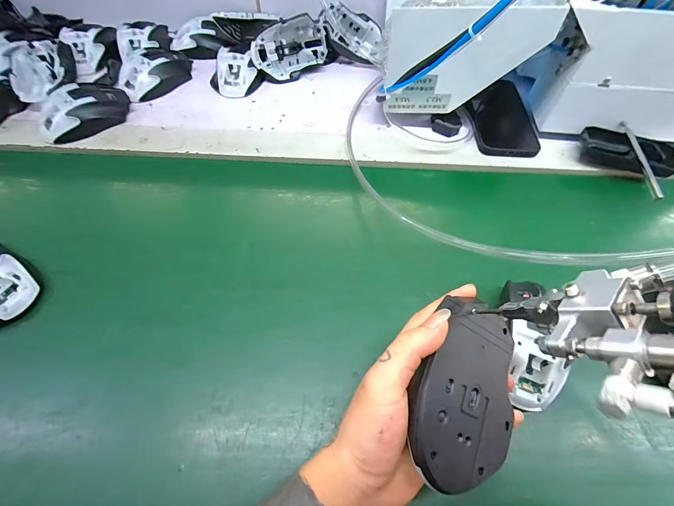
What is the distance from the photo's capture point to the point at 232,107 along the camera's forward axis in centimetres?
48.7

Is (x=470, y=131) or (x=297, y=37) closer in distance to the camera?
(x=470, y=131)

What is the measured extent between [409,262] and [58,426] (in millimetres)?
347

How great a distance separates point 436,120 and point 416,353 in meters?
0.365

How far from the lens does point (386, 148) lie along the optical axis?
449 millimetres

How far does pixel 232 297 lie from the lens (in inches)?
13.58

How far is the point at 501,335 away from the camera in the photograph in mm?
233

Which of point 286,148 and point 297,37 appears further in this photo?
point 297,37

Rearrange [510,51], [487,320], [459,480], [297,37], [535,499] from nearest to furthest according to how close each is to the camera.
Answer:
[459,480], [487,320], [535,499], [510,51], [297,37]

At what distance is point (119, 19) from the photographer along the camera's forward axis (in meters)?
0.573

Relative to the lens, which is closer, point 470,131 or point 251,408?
point 251,408

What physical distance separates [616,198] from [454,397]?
0.382 m

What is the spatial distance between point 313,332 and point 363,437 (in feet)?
0.445

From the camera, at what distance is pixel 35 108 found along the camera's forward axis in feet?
1.522

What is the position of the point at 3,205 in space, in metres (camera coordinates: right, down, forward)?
(-0.387, -0.055, 0.392)

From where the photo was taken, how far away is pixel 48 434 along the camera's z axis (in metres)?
0.276

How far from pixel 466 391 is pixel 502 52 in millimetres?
377

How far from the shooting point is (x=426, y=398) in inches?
7.80

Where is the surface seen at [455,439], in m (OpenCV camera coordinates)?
(0.070, 0.111, 0.201)

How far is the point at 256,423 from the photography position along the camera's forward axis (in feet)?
0.913

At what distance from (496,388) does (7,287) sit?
438 millimetres

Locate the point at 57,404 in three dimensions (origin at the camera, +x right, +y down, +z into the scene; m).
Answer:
(-0.236, 0.128, 0.285)

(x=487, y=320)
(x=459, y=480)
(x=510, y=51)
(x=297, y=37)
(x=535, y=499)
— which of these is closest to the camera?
(x=459, y=480)
